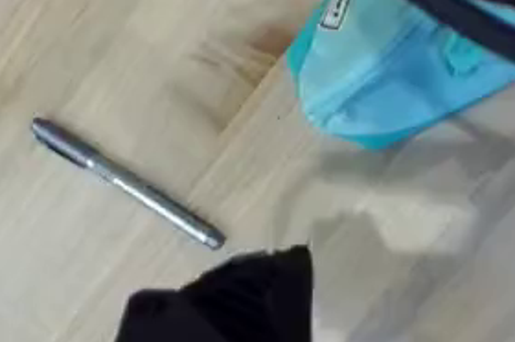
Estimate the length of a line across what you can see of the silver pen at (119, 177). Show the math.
True size: about 14.2 cm
Edges: (32, 123), (222, 241)
Apparent size = sqrt((222 - 32)^2 + (241 - 123)^2) = 224 px
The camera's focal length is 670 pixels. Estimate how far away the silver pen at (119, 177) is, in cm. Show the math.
Depth = focal length * true size / apparent size = 670 * 14.2 / 224 = 42.5 cm
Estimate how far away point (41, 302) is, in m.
0.429
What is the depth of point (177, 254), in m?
0.412
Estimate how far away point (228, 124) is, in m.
0.404
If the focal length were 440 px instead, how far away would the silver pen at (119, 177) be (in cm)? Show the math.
Depth = focal length * true size / apparent size = 440 * 14.2 / 224 = 27.9 cm
